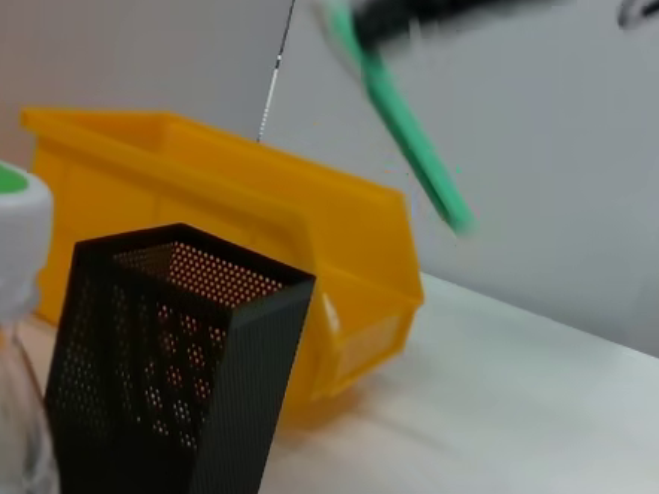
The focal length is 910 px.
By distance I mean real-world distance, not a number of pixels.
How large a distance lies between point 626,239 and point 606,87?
0.142 meters

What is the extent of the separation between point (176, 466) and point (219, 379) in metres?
0.039

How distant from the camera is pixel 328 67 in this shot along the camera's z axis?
3.044 feet

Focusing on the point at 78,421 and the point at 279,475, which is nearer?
the point at 78,421

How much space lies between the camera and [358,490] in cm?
44.9

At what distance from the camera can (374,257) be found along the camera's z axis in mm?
578

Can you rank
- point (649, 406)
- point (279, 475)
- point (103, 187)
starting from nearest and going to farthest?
point (279, 475) → point (103, 187) → point (649, 406)

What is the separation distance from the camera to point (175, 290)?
0.330 m

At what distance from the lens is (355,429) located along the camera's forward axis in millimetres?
515

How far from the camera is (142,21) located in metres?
0.690

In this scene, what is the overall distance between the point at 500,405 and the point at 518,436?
4.7 centimetres

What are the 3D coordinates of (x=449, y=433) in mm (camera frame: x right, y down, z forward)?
(72, 111, 541)

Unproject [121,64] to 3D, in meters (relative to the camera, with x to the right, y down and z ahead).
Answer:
(-0.155, -0.136, 0.684)

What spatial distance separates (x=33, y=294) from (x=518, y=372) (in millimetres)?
571

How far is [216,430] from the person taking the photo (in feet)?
1.135

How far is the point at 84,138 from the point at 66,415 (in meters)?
0.192

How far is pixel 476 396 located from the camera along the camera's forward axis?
2.002ft

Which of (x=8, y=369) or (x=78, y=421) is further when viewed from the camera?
(x=78, y=421)

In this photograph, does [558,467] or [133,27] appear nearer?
[558,467]

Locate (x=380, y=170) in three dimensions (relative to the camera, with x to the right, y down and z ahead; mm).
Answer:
(52, -78, 924)

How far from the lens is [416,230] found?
918mm

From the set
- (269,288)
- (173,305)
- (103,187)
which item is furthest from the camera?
(103,187)

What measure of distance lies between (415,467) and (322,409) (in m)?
0.069
